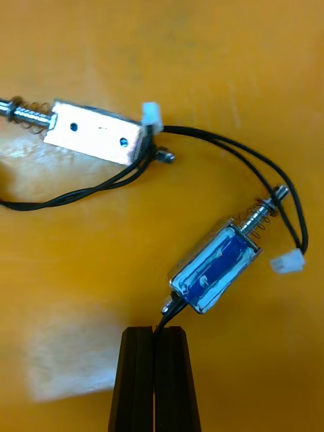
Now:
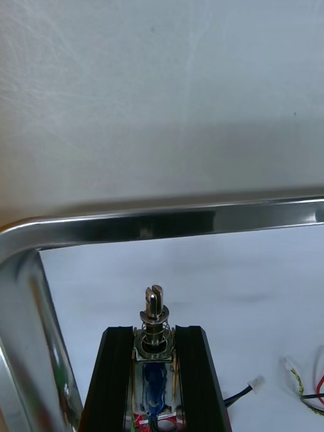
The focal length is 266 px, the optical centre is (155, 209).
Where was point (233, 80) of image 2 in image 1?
out of view
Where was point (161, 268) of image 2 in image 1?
out of view
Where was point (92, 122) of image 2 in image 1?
out of view
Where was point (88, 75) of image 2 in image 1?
out of view
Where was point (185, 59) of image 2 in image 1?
out of view
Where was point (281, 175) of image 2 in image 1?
out of view
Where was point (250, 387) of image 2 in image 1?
out of view
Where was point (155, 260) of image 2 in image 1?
out of view
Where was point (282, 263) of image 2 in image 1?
out of view
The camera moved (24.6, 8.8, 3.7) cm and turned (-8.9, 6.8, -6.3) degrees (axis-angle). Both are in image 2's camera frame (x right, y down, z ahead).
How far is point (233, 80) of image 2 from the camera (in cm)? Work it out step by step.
Same point in image 1: out of view, so can't triangulate
Depth by eye ≈ 11.4 cm
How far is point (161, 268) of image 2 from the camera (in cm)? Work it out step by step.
Same point in image 1: out of view, so can't triangulate
Depth by eye ≈ 14.0 cm
